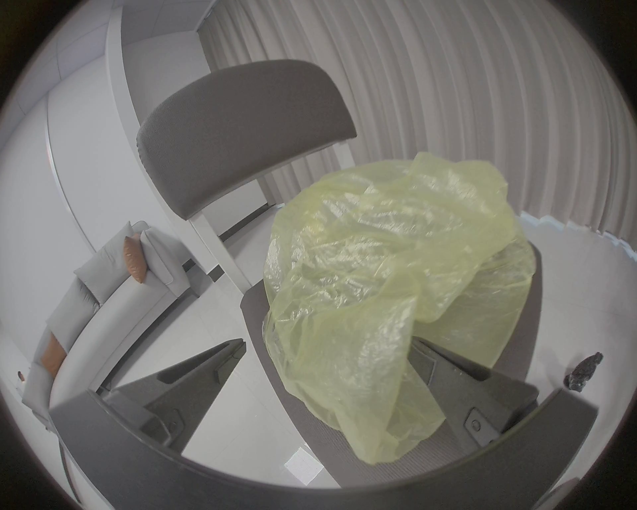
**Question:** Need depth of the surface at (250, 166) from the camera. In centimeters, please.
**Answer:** 22.8 centimeters.

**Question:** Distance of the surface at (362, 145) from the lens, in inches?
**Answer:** The depth is 45.5 inches.

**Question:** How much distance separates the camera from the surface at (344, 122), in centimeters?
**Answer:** Somewhere near 29.1 centimeters.

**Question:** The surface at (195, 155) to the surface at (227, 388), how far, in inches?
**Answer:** Straight line: 32.1 inches.

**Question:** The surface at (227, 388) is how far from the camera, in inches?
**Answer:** About 21.8 inches.

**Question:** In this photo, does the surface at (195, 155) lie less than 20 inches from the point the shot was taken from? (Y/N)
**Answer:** Y.

